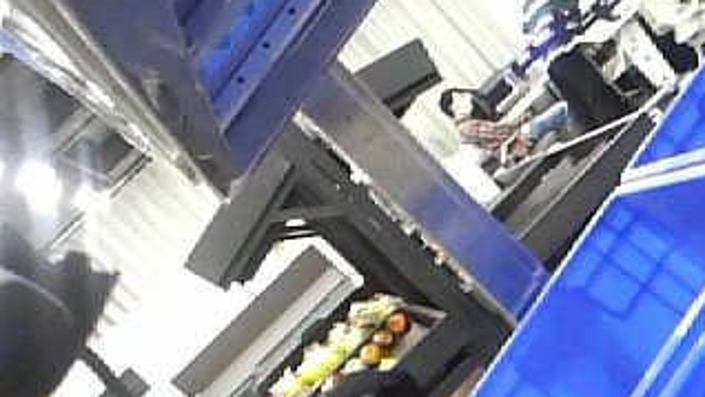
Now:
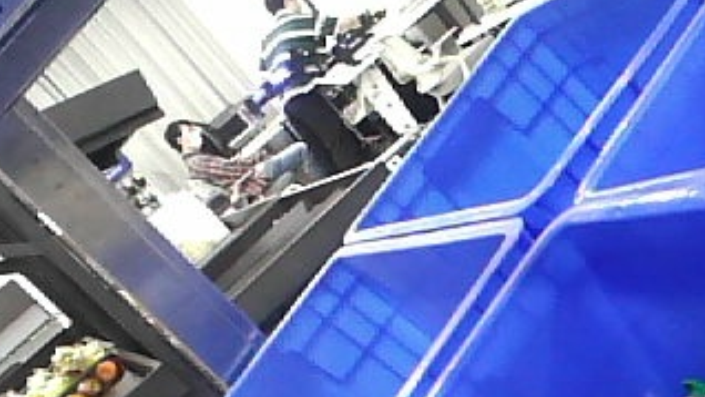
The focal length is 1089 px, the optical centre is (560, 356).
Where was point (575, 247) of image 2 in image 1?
out of view
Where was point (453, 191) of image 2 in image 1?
out of view
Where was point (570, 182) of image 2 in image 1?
out of view
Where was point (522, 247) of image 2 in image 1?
out of view
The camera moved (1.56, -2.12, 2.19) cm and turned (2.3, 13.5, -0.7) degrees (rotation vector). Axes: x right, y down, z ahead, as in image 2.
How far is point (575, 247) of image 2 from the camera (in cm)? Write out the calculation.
Match in image 1: out of view, so can't triangulate
Depth ≈ 64.9 cm
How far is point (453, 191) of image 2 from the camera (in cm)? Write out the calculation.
Match in image 1: out of view, so can't triangulate
Depth ≈ 111.6 cm
